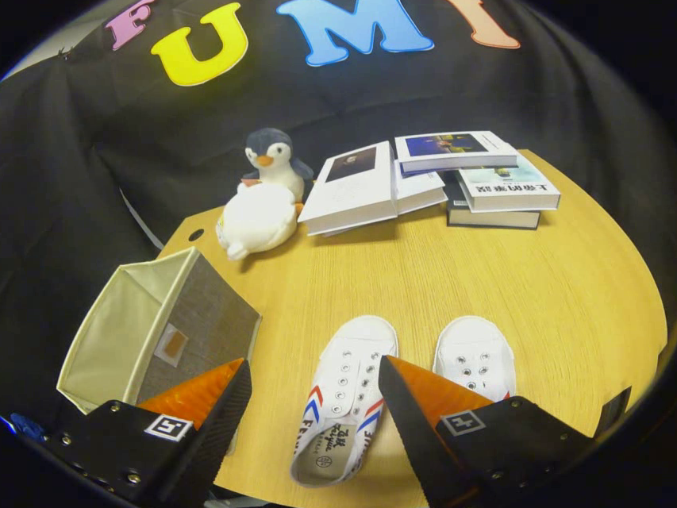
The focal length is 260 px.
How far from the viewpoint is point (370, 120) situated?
25.30 inches

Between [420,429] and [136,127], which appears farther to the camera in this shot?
[136,127]

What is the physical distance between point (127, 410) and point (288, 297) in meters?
0.350

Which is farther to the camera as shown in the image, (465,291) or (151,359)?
(465,291)

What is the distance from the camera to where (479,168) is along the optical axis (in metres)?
0.416

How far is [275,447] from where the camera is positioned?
0.221 m

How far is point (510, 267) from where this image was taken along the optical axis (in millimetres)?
322

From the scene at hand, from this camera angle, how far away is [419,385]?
0.343 feet

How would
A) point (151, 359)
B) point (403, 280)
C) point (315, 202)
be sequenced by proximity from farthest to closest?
point (315, 202), point (403, 280), point (151, 359)

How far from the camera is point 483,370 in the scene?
0.635 ft

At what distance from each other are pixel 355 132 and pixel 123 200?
96.5 centimetres

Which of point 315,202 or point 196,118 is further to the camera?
point 196,118

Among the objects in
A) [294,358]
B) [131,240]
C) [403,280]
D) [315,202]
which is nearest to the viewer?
[294,358]

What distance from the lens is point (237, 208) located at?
1.518 feet

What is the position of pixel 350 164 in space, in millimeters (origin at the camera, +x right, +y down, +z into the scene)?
(29, -225, 544)

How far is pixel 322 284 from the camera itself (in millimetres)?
404

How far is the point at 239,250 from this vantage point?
18.42 inches

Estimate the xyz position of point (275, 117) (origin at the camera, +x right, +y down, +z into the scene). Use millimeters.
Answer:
(-174, -458, 647)

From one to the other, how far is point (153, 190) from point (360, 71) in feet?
2.887

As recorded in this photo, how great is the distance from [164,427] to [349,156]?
643 mm

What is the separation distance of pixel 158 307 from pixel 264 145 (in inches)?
16.52

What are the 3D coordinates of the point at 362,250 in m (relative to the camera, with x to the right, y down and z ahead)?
(0.040, -0.007, 0.433)

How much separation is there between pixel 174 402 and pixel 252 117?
80.2cm
